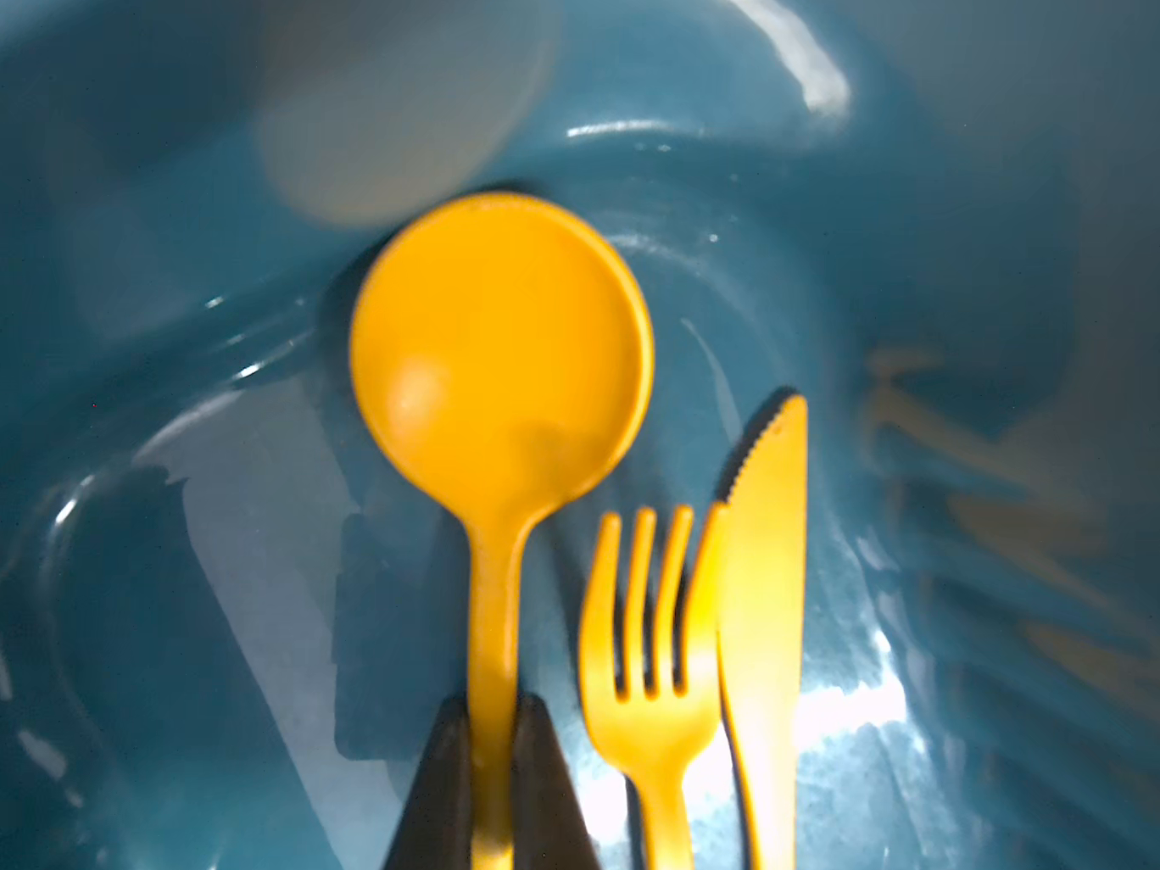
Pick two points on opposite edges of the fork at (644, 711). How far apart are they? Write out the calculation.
True span ≈ 2.3 cm
Endpoints: (583, 709), (719, 714)
Apparent span = √((719 - 583)² + (714 - 709)²) = 136 px
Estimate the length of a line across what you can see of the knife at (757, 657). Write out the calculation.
True span ≈ 1.4 cm
Endpoints: (719, 656), (800, 659)
Apparent span = √((800 - 719)² + (659 - 656)²) = 81 px
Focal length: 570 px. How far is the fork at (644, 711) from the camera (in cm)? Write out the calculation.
Depth = focal length · true span / apparent span = 570 · 2.3 / 136 = 9.6 cm
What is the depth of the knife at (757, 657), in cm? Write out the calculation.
Depth = focal length · true span / apparent span = 570 · 1.4 / 81 = 9.9 cm
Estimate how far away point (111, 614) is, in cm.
9.3
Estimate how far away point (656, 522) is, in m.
0.093
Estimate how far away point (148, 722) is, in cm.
9.6
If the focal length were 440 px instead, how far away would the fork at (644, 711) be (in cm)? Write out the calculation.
Depth = focal length · true span / apparent span = 440 · 2.3 / 136 = 7.4 cm
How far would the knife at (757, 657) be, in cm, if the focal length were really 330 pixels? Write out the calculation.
Depth = focal length · true span / apparent span = 330 · 1.4 / 81 = 5.7 cm
